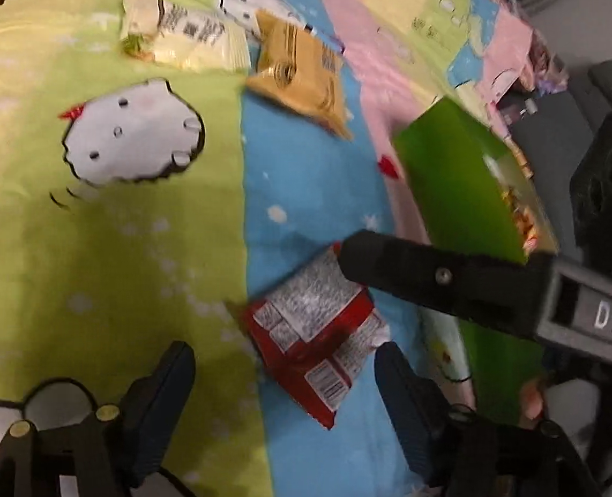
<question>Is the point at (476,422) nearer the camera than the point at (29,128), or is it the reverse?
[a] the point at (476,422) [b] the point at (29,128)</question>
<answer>a</answer>
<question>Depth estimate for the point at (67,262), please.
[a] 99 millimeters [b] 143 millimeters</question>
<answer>a</answer>
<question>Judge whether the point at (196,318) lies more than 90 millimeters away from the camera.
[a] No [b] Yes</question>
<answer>b</answer>
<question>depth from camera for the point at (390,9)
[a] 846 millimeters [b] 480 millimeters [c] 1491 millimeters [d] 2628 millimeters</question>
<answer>b</answer>
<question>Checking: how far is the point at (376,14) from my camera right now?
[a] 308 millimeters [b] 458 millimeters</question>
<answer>b</answer>
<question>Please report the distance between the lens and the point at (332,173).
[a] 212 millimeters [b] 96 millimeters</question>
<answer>a</answer>
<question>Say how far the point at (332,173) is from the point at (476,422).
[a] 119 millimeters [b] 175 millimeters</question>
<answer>b</answer>
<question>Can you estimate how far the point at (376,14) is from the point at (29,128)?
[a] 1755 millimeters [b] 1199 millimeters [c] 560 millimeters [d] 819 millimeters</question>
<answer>c</answer>
